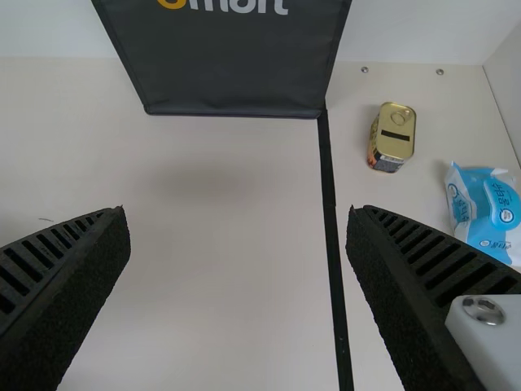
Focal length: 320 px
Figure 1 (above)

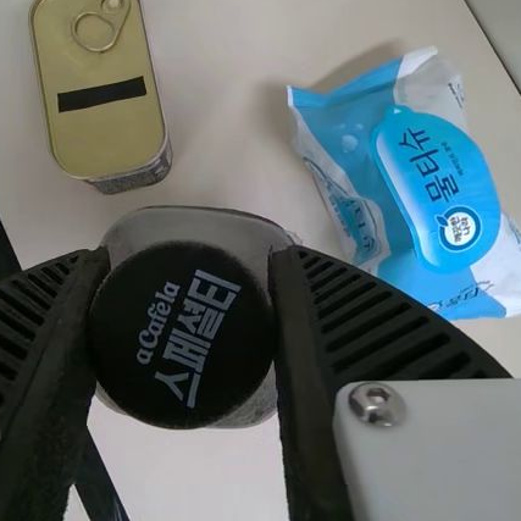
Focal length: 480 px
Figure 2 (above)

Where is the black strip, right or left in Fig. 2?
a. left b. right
a
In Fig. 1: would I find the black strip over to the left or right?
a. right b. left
a
